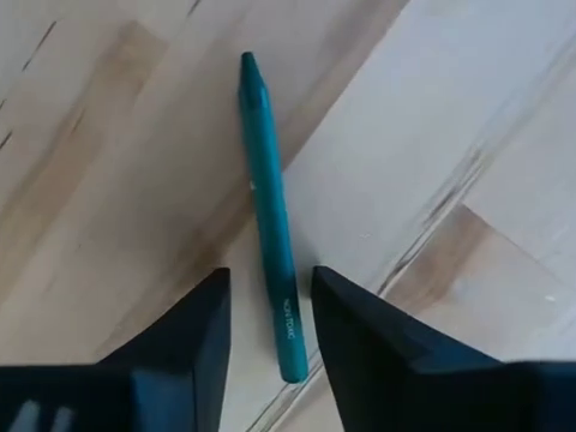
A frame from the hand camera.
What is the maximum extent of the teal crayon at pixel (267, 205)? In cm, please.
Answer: 8.4
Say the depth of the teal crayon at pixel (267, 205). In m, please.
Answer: 0.093
